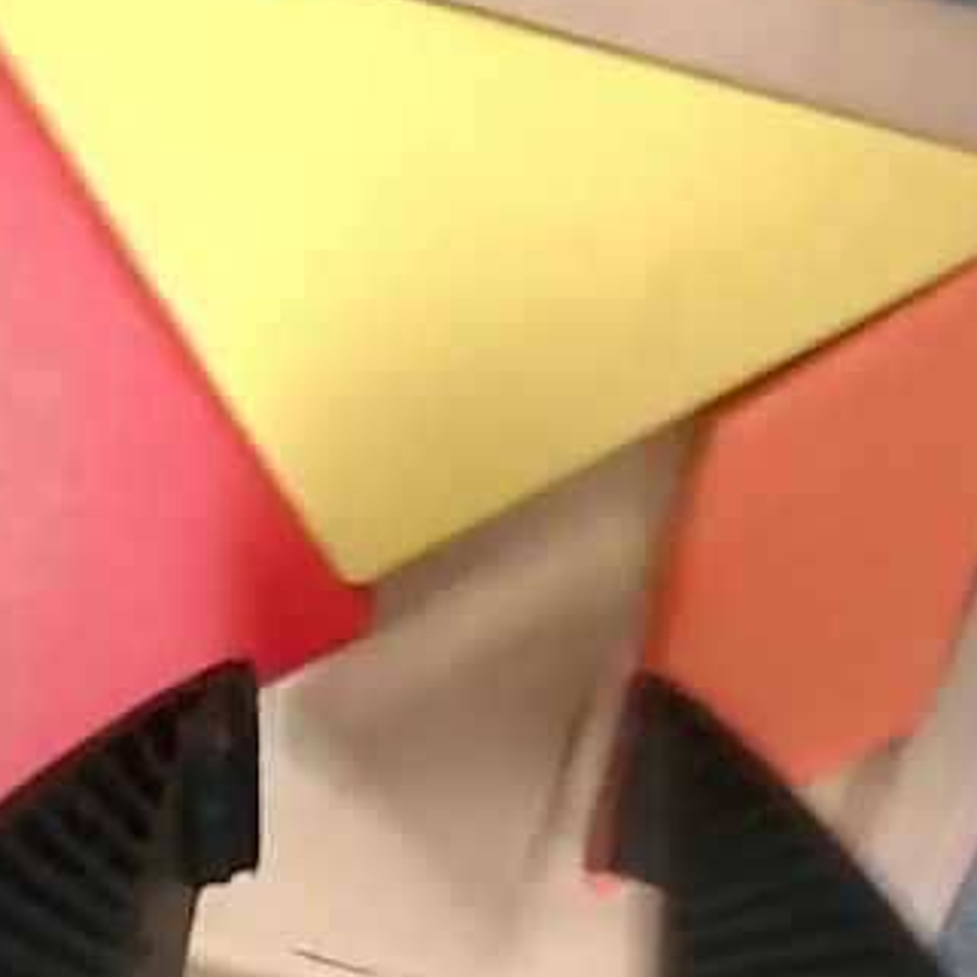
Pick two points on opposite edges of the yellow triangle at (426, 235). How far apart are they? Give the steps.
True size ≈ 4.7 cm
Endpoints: (335, 563), (488, 18)
Apparent size = sqrt((488 - 335)^2 + (563 - 18)^2) = 566 px
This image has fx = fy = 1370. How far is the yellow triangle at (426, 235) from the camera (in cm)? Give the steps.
Distance = focal length * true size / apparent size = 1370 * 4.7 / 566 = 11.4 cm
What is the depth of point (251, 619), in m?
0.12
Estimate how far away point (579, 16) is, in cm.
10.6
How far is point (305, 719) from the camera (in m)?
0.13
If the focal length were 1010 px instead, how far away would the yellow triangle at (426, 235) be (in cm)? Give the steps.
Distance = focal length * true size / apparent size = 1010 * 4.7 / 566 = 8.4 cm
